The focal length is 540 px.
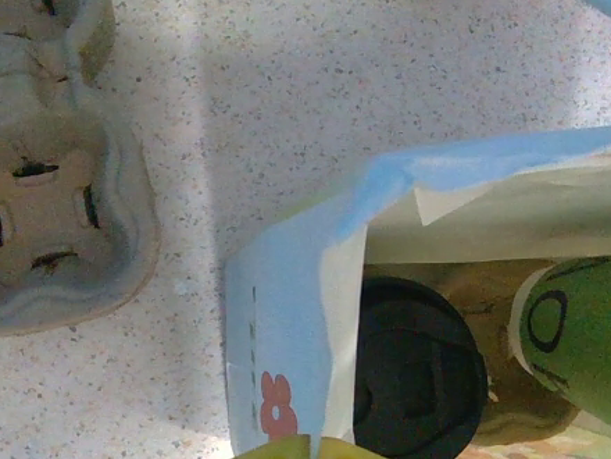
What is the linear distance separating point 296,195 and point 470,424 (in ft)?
0.571

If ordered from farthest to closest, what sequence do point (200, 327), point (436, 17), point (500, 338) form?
point (436, 17) > point (200, 327) > point (500, 338)

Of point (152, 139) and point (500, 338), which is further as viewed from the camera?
point (152, 139)

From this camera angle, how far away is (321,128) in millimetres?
342

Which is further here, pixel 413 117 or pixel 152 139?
pixel 413 117

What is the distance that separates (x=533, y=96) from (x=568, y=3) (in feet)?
0.241

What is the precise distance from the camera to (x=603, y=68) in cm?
39.0

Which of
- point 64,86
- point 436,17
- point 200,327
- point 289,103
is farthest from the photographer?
point 436,17

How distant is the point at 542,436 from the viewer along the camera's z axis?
0.923ft

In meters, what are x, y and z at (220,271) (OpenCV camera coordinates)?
(-0.051, 0.025, 0.322)

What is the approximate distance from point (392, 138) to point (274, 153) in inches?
3.05

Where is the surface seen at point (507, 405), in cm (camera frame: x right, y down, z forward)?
(11.0, 9.5, 28.7)

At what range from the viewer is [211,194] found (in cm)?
32.4

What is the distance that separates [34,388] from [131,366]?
54 millimetres

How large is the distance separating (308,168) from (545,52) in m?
0.189

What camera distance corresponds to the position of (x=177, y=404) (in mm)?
309

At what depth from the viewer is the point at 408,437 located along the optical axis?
20.6 cm

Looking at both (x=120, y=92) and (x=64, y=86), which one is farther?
(x=120, y=92)

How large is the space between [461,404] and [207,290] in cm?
16.5

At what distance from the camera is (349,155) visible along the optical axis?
345mm

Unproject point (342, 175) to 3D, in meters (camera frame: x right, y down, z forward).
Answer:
(0.023, -0.033, 0.343)

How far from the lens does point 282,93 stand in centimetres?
33.9

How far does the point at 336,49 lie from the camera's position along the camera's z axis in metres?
0.349
